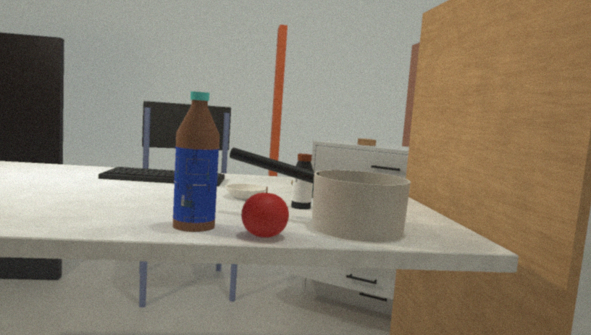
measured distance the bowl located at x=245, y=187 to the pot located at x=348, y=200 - 15 inches.
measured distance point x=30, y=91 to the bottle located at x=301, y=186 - 63 inches.
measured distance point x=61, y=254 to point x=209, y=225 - 9 inches.
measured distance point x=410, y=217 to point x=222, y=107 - 60 inches.
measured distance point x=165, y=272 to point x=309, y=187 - 63 inches.
